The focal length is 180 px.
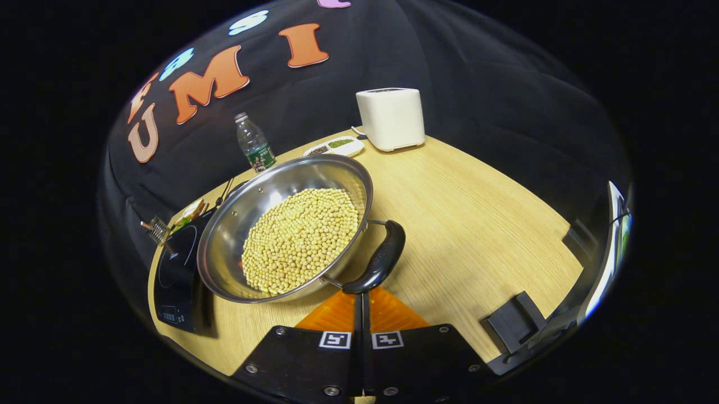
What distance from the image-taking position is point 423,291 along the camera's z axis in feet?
0.478

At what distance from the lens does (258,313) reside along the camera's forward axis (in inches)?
5.97

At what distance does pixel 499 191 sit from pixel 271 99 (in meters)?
0.724

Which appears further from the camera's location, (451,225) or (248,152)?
(248,152)

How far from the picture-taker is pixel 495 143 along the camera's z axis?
0.524 meters

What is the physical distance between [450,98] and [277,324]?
892mm

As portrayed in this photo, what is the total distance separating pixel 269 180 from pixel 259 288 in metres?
0.198

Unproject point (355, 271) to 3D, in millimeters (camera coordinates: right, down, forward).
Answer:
(-4, 79, 182)

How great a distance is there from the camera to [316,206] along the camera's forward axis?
25.3 cm

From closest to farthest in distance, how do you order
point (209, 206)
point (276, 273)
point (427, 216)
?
point (276, 273)
point (427, 216)
point (209, 206)

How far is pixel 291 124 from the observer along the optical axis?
576mm

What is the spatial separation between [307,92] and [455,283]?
0.732 metres

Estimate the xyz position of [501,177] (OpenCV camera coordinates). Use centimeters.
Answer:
(24.6, -5.8, 23.6)

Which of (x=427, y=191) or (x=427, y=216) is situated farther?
(x=427, y=191)

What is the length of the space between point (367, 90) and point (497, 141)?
0.569 m

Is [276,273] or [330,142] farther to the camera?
[330,142]

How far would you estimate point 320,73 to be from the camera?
477mm

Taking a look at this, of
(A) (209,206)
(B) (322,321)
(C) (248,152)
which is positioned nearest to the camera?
(B) (322,321)

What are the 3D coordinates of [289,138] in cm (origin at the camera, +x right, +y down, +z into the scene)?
(-27.1, -29.5, 60.8)

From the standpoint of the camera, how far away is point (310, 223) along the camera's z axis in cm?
23.3

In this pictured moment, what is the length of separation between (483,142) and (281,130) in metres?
0.799

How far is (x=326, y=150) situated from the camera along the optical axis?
0.461 meters

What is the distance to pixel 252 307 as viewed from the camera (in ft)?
0.520
